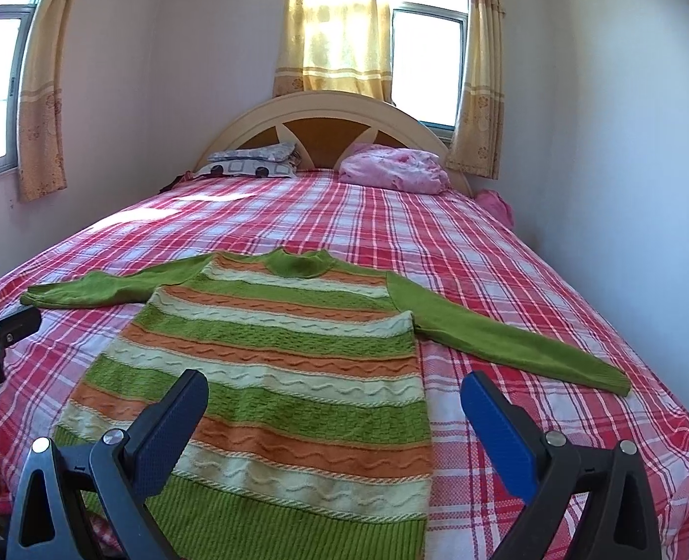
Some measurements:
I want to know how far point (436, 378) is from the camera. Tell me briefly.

The estimated depth of point (436, 378) from the camera is 33.9cm.

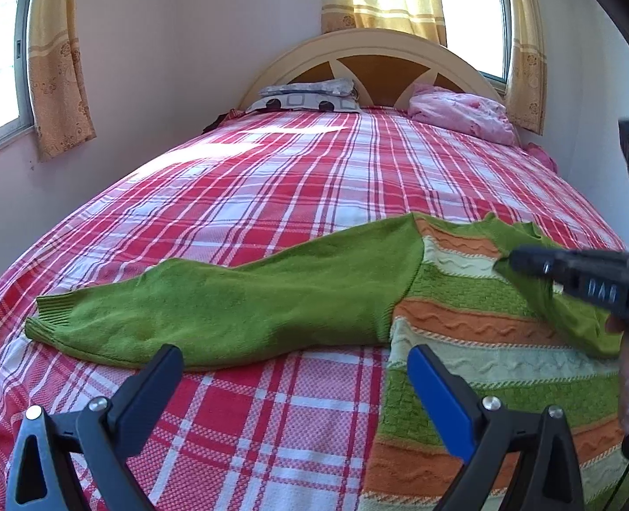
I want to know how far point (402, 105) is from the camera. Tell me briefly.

The estimated depth of point (402, 105) from the camera is 141.1cm.

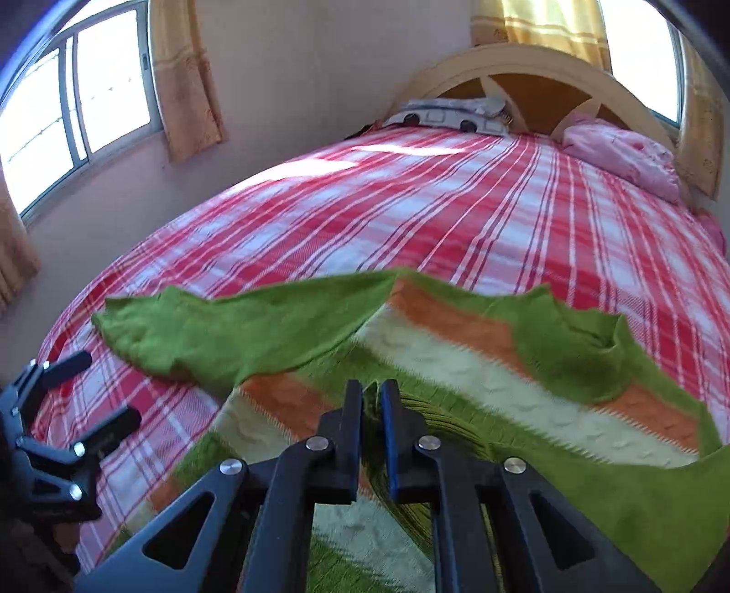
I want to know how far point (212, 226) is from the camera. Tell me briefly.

The estimated depth of point (212, 226) from the camera is 46.5cm.

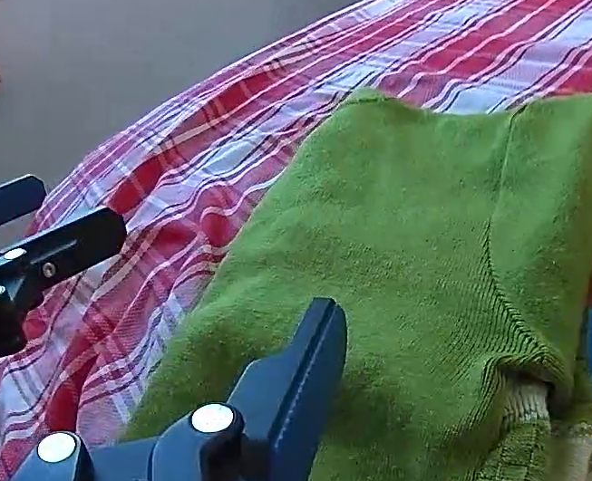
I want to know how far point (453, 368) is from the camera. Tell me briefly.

The estimated depth of point (453, 368) from the camera is 17.1cm.

